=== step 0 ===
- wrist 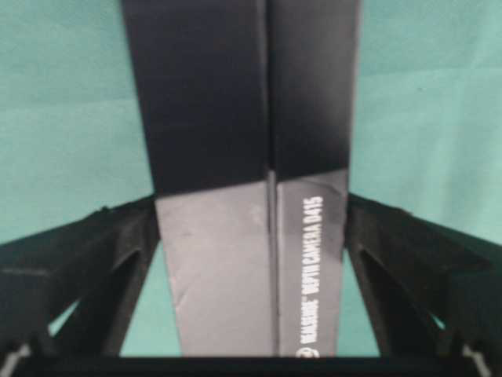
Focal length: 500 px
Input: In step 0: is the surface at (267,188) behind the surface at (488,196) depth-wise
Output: No.
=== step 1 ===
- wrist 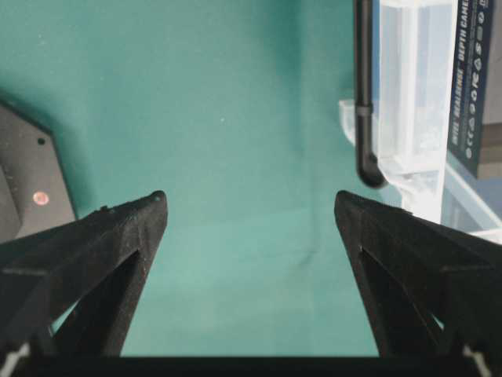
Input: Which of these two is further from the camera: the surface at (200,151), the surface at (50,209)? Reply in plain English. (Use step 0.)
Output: It's the surface at (50,209).
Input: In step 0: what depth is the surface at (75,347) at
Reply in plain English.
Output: The camera is 4.9 inches from the surface at (75,347).
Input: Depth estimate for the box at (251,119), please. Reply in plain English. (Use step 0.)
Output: Somewhere near 4.8 inches.
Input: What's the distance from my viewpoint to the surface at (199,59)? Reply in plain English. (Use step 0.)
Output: Maybe 4.4 inches.
